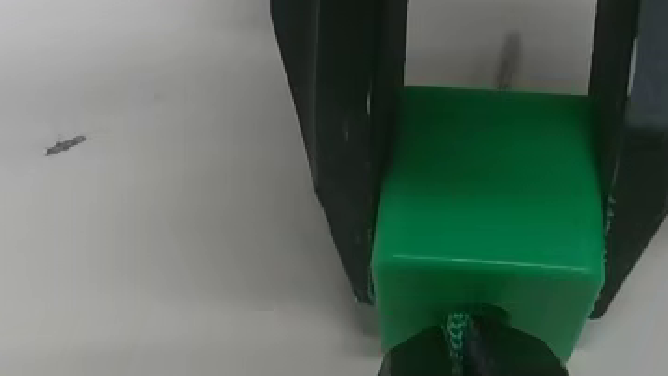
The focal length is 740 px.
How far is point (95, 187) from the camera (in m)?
0.128
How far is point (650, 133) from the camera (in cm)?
8.5
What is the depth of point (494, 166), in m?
0.092
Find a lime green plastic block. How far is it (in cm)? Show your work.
Pixel: (490, 224)
Edge pixels: (379, 214), (601, 230)
Span in the image = √((601 - 379)² + (230 - 214)²) = 223 px
Physical span ≈ 2.7 cm
Distance = focal length · physical span / span in the image = 740 · 2.7 / 223 = 9.0 cm
